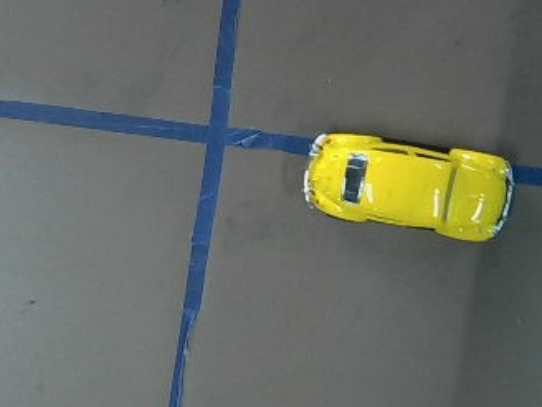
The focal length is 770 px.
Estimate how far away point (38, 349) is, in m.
0.455
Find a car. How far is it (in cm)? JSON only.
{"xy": [362, 176], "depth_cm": 40.7}
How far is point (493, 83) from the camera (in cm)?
42.3
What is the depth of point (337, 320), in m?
0.449
